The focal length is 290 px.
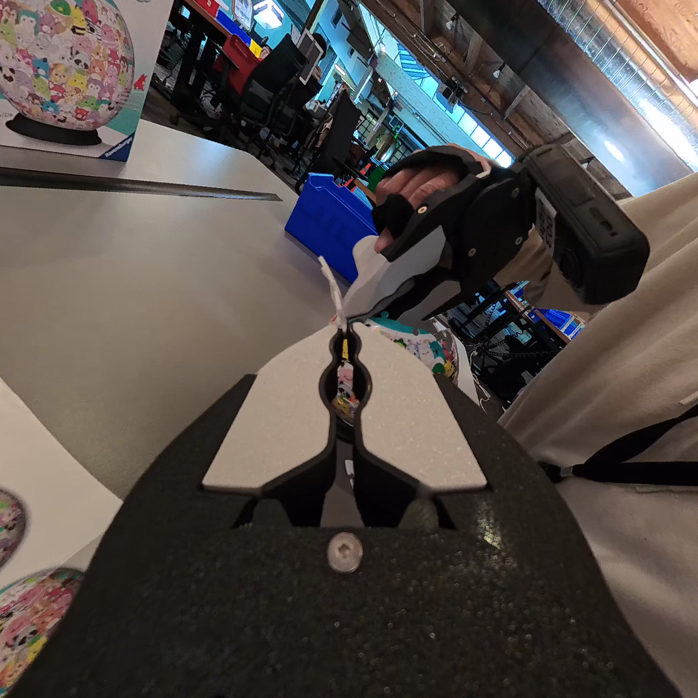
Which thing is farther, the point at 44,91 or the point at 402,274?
the point at 44,91

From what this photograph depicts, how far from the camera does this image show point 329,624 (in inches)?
1.63

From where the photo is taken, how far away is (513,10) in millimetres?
2980

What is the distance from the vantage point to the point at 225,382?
0.23m

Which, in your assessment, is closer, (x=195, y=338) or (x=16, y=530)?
(x=16, y=530)

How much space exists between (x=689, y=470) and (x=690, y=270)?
177mm

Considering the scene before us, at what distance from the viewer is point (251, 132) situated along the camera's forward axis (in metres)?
3.37

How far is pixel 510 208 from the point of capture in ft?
0.64

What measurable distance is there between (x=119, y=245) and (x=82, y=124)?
0.14 m

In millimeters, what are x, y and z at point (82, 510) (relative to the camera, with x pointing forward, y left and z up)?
(131, 119, -72)

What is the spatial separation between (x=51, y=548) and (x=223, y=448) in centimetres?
11.5

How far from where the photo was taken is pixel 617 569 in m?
0.23

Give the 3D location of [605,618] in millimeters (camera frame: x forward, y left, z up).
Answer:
(45, -40, -42)

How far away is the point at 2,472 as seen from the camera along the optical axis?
12.6 cm

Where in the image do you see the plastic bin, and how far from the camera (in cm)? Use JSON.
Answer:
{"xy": [328, 226], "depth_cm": 51.5}

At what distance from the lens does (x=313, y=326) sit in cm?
37.1

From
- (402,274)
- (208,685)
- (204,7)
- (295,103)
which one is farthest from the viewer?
(295,103)

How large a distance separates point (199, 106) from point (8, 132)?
3420 millimetres
